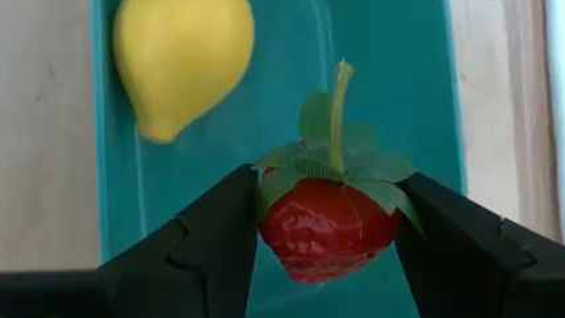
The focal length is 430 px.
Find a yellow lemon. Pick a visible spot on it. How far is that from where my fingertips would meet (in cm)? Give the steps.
Where the fingertips would meet: at (328, 187), depth ≈ 11.0 cm
Yellow lemon: at (184, 17), depth ≈ 11.8 cm
Ahead = object depth - fingertip depth = 11.8 - 11.0 = 0.8 cm
Right of the fingertips ≈ -3.9 cm
Down from the fingertips ≈ -4.6 cm
Distance = √(ahead² + right² + down²) = √(0.8² + (-3.9)² + (-4.6)²) = 6.1 cm
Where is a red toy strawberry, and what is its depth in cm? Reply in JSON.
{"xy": [333, 203], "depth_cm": 8.2}
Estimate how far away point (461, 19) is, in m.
0.211
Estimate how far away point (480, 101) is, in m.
0.210
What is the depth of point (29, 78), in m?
0.139
